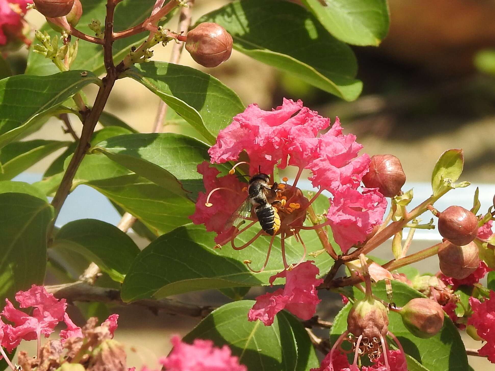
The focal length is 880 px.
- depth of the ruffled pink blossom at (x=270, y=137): 16.9 cm
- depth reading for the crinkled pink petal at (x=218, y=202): 18.0 cm
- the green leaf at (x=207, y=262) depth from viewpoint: 18.5 cm
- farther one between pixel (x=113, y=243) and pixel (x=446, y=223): pixel (x=113, y=243)
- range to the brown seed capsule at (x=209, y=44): 17.2 cm
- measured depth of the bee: 17.7 cm
